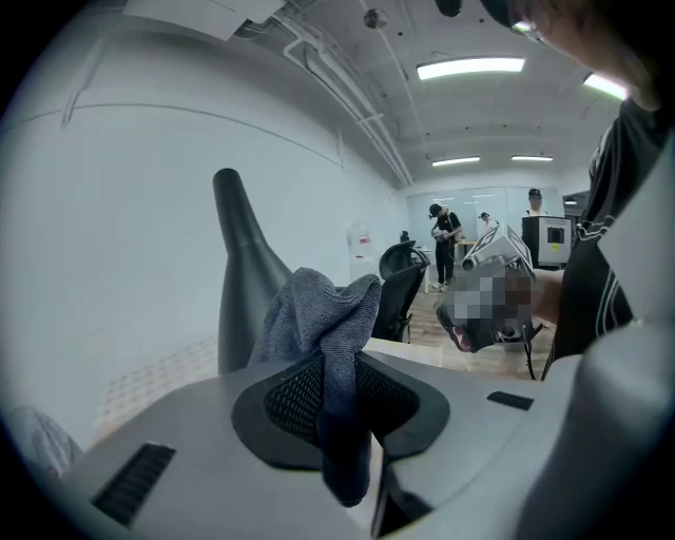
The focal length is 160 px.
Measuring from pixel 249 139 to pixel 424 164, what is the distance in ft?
16.384

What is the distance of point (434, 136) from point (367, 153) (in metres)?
2.283

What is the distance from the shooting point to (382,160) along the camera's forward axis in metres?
3.627

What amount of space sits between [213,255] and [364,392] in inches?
40.15

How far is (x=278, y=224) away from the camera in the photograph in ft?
3.896

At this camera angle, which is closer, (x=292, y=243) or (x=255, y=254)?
(x=255, y=254)

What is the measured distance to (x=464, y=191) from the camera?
352.5 centimetres

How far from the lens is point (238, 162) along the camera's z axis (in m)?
0.877

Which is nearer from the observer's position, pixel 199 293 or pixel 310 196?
pixel 199 293

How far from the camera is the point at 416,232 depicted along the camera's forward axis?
15.161 feet

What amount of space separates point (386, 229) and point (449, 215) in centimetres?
137.1

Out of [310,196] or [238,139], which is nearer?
[238,139]

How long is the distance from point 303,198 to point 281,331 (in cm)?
151.4

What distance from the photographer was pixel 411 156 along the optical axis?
390.8cm

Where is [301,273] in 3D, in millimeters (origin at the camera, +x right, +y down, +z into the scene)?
(-23, 1, 103)

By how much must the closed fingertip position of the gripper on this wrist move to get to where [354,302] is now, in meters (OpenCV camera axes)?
(0.004, -0.034, -0.012)

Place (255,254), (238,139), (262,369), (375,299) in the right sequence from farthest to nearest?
(238,139) → (255,254) → (375,299) → (262,369)

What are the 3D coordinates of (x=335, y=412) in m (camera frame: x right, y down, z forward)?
(0.000, 0.102, 0.093)

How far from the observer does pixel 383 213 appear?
3.346 meters

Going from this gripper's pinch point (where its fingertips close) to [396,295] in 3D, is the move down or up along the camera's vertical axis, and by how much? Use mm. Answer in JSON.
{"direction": "down", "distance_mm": 70}

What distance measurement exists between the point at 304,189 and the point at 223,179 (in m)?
1.410

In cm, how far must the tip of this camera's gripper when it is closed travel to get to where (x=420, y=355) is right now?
48.9

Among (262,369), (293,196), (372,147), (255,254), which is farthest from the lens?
(372,147)

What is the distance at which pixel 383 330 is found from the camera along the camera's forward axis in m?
0.827

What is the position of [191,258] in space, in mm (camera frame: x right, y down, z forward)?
(-777, -69, 682)

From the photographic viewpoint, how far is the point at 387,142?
227.9 centimetres

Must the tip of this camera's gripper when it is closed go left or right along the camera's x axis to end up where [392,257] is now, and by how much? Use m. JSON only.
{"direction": "right", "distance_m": 0.279}
